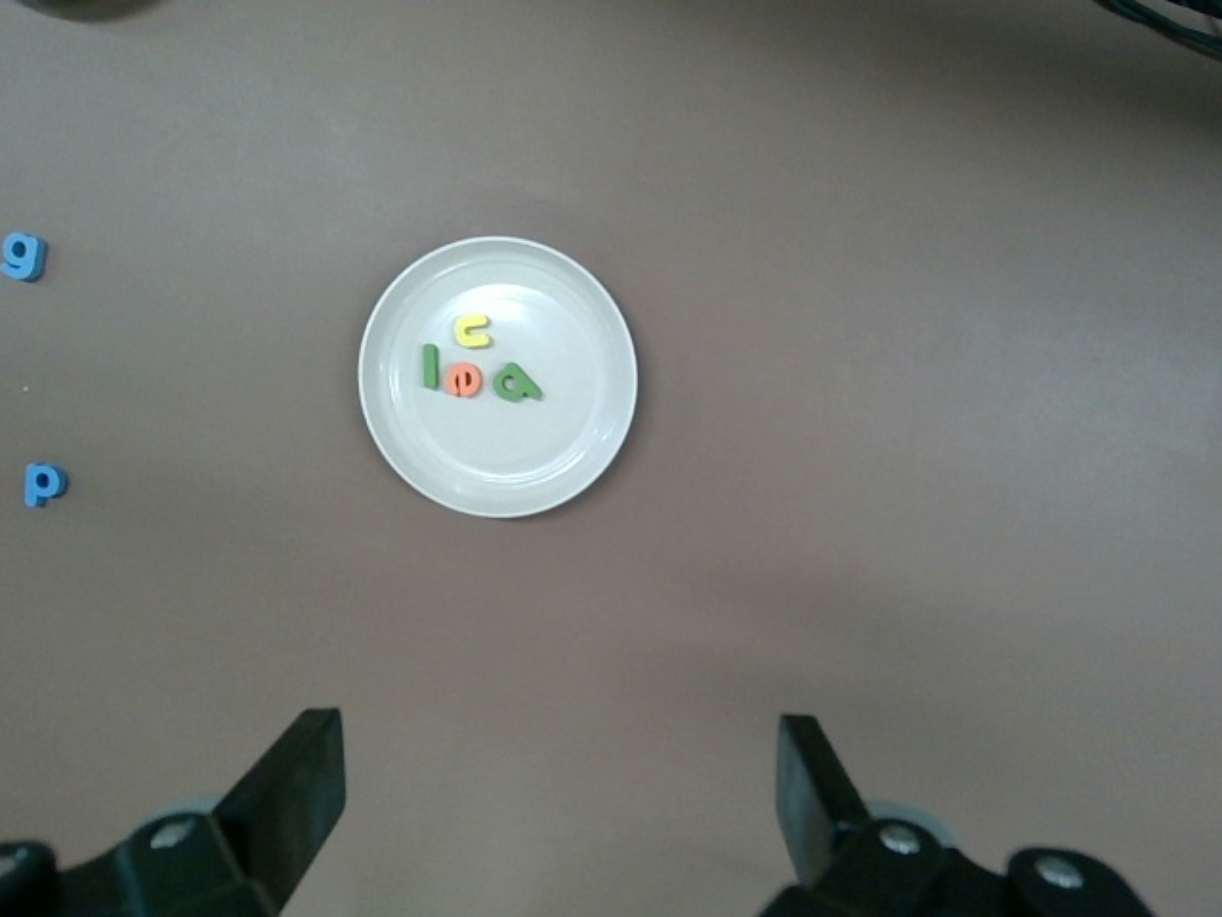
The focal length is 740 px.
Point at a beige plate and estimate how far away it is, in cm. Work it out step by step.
Pixel: (554, 449)
Edge pixels: (358, 378), (638, 378)
Size in pixels = 638 − 358 = 280 px
True size ≈ 20.1 cm
Depth = focal length × true size ÷ size in pixels = 740 × 20.1 ÷ 280 = 53.1 cm
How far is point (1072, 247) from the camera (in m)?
0.53
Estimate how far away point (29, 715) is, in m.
0.59
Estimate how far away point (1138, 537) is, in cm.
56.3
